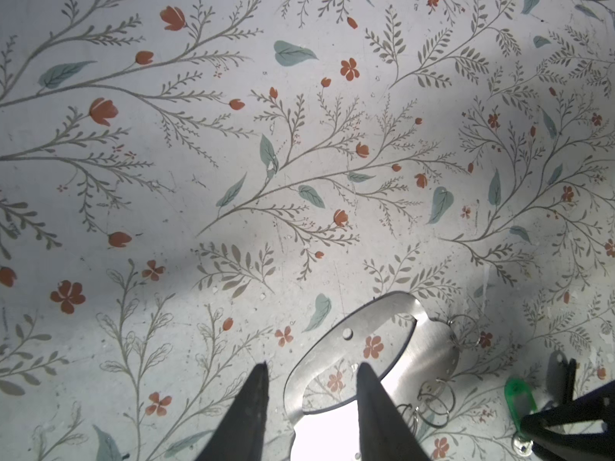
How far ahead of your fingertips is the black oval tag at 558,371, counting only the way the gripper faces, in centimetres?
Roughly 9.5 cm ahead of the tips.
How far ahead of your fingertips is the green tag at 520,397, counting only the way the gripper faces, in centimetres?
Roughly 7.5 cm ahead of the tips.
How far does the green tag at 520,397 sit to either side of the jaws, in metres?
It's 0.182 m to the right.
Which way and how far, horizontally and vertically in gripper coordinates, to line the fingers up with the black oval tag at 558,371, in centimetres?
The gripper should go 23.1 cm to the right and 12.8 cm down.
